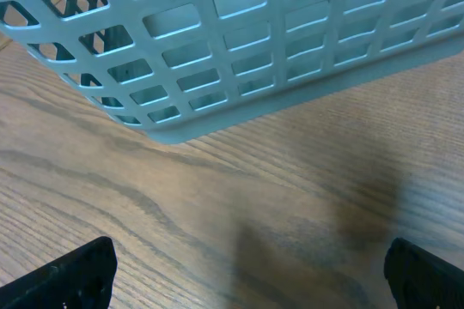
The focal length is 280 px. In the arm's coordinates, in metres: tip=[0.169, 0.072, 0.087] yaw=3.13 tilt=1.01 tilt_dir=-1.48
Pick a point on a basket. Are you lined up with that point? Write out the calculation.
Basket: pixel (188, 65)
Going straight down, the gripper lands at: (271, 287)
Offset right in the picture ≈ -0.036 m
Offset up in the picture ≈ 0.108 m
Picture right, in the arm's axes = (cos(yaw), sin(yaw)) = (cos(3.13), sin(3.13)) = (-1.000, 0.012)
Picture up, in the arm's axes = (-sin(yaw), cos(yaw)) = (-0.012, -1.000)
Move = offset right * picture right + offset up * picture up = -0.036 * (-1.000, 0.012) + 0.108 * (-0.012, -1.000) = (0.035, -0.108) m
New position = tip + move = (0.169, 0.072) + (0.035, -0.108) = (0.204, -0.036) m
Length of the move = sqrt(0.035^2 + (-0.108)^2) = 0.114 m
Lined up (within 0.02 m)? 0.114 >= 0.02, so no
